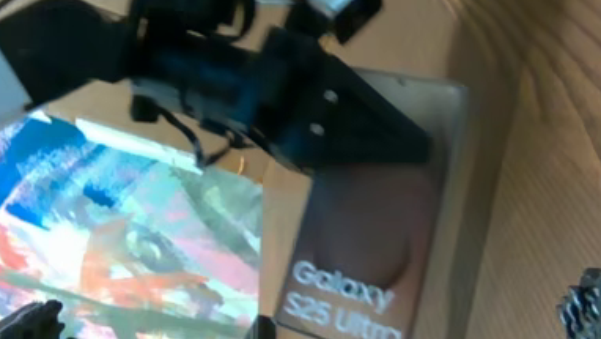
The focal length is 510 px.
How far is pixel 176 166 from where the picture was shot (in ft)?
3.06

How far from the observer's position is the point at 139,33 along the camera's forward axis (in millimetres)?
328

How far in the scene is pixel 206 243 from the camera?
41.15 inches

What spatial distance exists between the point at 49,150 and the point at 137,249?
271 mm

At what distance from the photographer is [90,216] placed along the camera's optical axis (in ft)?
3.29

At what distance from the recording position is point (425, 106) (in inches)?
11.91

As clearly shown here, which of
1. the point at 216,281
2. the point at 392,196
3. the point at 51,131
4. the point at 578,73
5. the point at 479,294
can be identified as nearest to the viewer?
the point at 578,73

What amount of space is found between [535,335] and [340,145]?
135 millimetres

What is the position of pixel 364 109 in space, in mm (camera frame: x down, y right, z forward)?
(-34, 36, 292)

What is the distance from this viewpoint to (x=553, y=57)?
0.891ft

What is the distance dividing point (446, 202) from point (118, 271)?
0.92 metres

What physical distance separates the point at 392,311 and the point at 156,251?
85.4 centimetres

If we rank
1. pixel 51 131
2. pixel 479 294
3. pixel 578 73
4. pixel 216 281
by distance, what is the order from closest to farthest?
pixel 578 73, pixel 479 294, pixel 51 131, pixel 216 281

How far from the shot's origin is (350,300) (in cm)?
29.1

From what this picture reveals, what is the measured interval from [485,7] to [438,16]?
72 mm

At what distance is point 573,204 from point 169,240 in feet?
2.98

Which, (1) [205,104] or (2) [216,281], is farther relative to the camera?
(2) [216,281]

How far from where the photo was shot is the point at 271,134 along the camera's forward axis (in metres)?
0.30

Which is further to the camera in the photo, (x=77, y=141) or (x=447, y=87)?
(x=77, y=141)

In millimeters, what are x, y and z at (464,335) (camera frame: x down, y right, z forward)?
(87, 87, 275)

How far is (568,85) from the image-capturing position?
0.834 feet

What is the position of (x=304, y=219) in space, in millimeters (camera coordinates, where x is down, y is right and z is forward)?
(30, 2, 309)

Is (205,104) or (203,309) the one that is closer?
(205,104)
